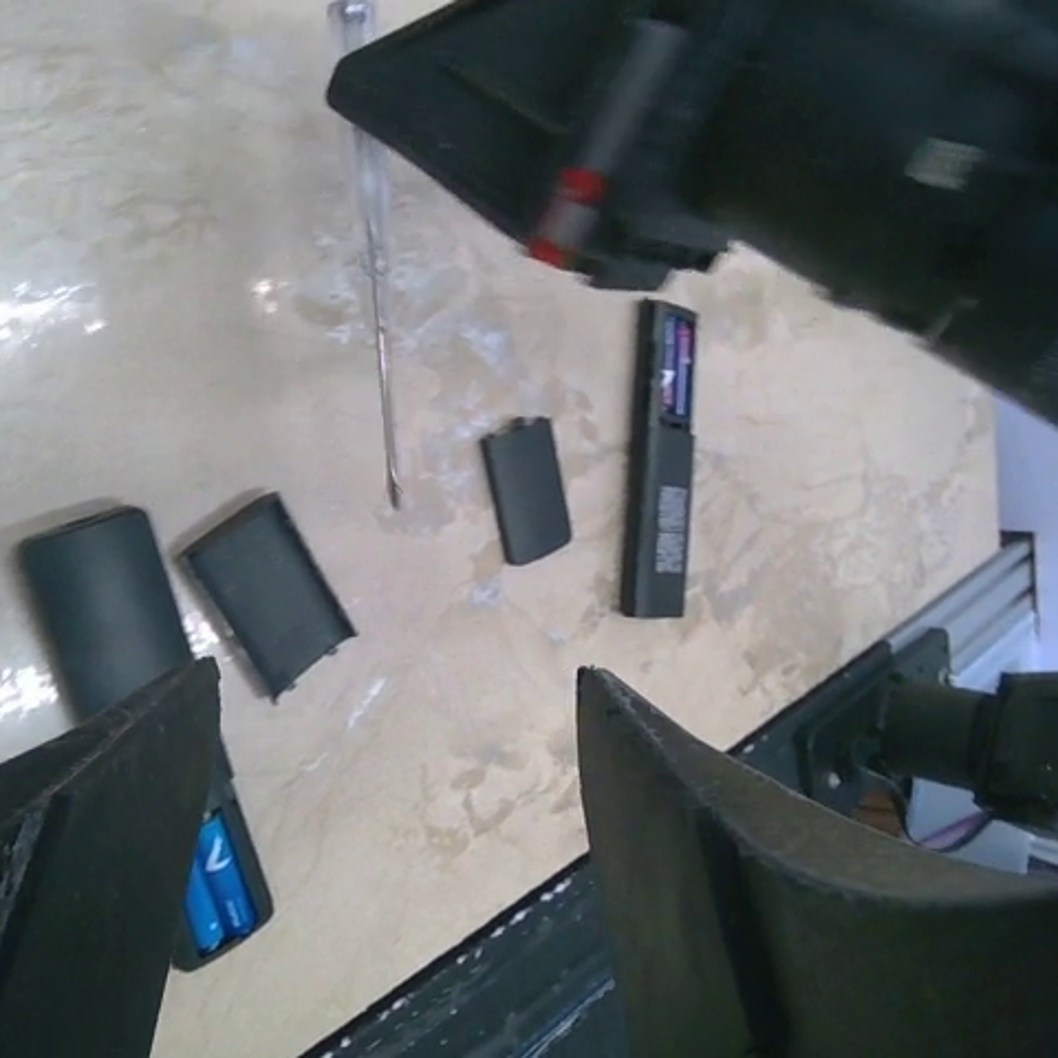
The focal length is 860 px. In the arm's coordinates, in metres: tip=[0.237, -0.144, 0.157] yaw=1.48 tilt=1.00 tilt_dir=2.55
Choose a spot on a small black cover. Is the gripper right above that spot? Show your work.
Small black cover: pixel (254, 567)
Going straight down, the gripper lands at: (139, 611)
Error right in the picture ≈ 0.040 m
Error up in the picture ≈ 0.012 m
Picture right, in the arm's axes = (cos(yaw), sin(yaw)) = (cos(1.48), sin(1.48)) = (0.091, 0.996)
Picture up, in the arm's axes = (-sin(yaw), cos(yaw)) = (-0.996, 0.091)
Move = error right × picture right + error up × picture up = 0.040 × (0.091, 0.996) + 0.012 × (-0.996, 0.091) = (-0.008, 0.041) m
Goal = tip + move = (0.237, -0.144) + (-0.008, 0.041) = (0.229, -0.103) m
Distance to move = √((-0.008)² + 0.041²) = 0.042 m
Lined up (within 0.02 m)? 0.042 ≥ 0.02, so no
